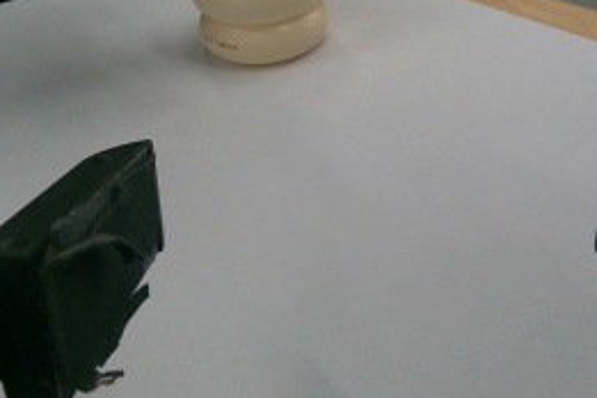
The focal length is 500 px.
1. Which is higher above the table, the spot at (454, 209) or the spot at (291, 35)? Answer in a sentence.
The spot at (291, 35) is higher.
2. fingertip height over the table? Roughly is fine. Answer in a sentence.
The drop is 11cm.
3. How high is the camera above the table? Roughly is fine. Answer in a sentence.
It's 19cm up.
